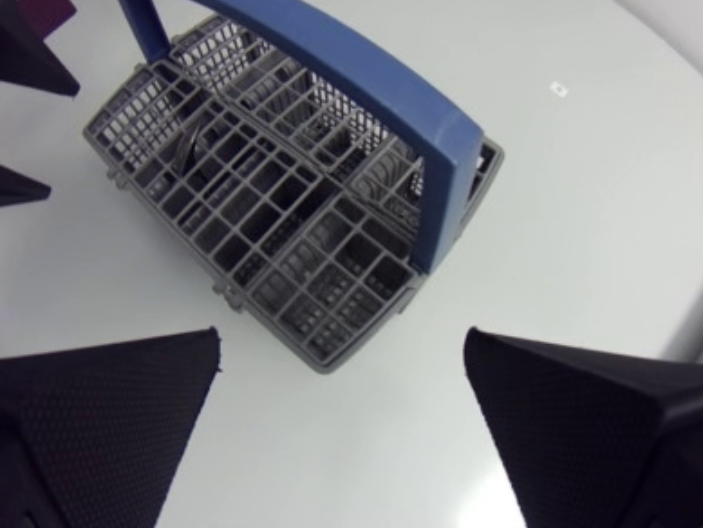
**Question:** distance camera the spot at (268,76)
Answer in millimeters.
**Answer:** 220 millimeters

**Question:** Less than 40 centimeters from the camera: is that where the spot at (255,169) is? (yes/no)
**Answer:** yes

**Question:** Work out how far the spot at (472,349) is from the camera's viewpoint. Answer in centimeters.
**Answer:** 11.3 centimeters

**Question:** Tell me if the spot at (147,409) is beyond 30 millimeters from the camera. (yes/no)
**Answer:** yes

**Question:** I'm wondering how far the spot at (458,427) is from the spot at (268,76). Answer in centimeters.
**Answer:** 26.8 centimeters

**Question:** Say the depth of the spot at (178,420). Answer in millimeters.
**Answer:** 89 millimeters

